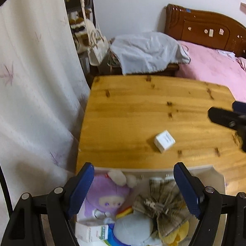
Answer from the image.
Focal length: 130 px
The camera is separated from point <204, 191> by 0.06 metres.
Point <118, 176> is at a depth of 0.24 metres.
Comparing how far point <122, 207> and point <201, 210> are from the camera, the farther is point <122, 207>.
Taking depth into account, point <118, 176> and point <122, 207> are 0.07 metres apart.
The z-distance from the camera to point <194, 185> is 0.07 metres.
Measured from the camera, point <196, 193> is 0.06 metres away.
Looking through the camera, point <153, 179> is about 0.25 metres away.
